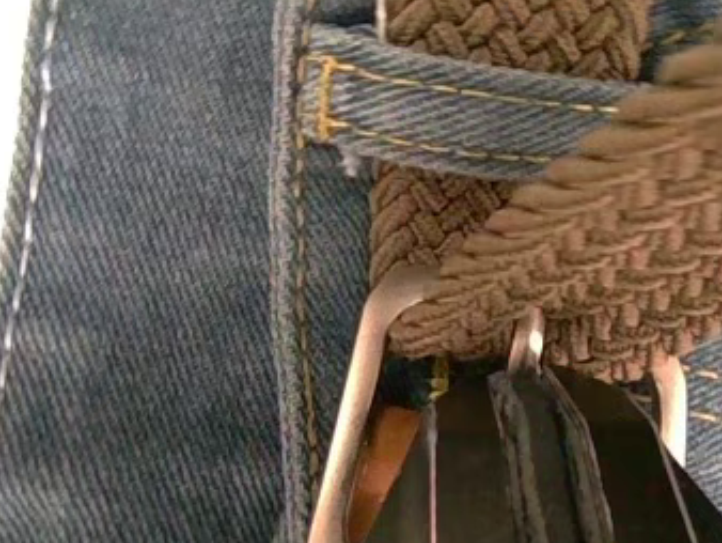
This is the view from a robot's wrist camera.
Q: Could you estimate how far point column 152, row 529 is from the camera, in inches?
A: 3.9 in.
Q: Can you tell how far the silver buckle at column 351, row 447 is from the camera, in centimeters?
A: 9.1 cm.
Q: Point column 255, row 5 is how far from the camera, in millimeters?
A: 111 mm.
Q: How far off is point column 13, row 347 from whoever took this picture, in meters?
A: 0.103 m.
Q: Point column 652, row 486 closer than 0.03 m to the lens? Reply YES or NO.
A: NO.
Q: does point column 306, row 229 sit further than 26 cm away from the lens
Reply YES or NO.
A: NO.
